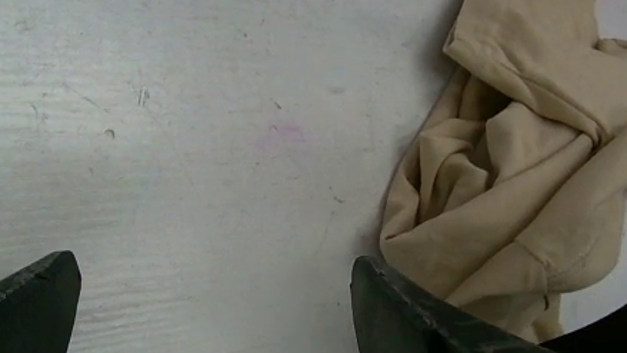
Before grasping the tan-beige t-shirt near (543, 170), should you move the gripper right?
Answer:
Yes.
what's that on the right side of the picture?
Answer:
a bunched-up tan cloth
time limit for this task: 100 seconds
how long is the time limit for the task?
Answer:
100 seconds
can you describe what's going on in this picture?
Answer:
a crumpled piece of tan fabric is lying on a scuffed, whitish surface with a faint pink stain. two dark gripper fingers poke in from the bottom of the view.
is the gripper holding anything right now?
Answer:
no, there's nothing between its open fingers.
